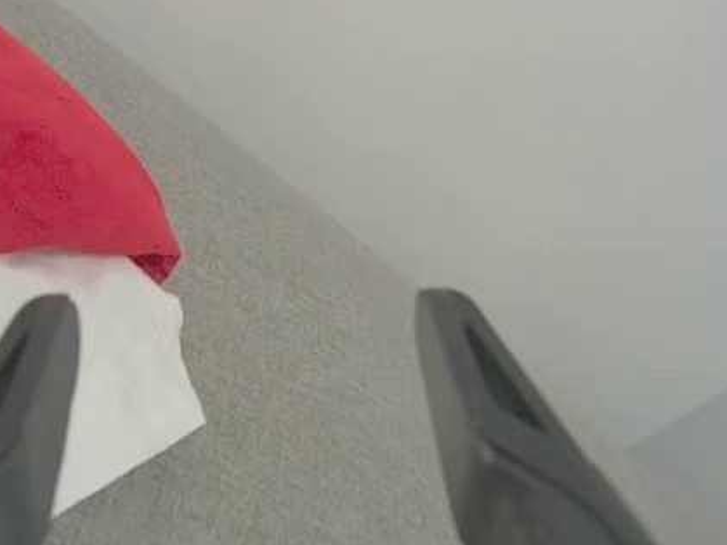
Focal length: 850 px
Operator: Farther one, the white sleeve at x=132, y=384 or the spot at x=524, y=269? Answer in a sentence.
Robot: My answer is the spot at x=524, y=269.
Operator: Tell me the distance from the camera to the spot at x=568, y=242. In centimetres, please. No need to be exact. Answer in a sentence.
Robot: The depth is 70 cm.
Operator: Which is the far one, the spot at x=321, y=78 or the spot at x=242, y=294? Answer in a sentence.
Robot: I'd go with the spot at x=321, y=78.
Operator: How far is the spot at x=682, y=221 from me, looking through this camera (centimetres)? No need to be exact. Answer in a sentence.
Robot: The depth is 70 cm.
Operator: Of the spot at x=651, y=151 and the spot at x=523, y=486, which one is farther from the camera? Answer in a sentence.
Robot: I'd go with the spot at x=651, y=151.
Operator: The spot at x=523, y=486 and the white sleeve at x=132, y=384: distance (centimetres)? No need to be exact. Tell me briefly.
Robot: Straight line: 16 cm.
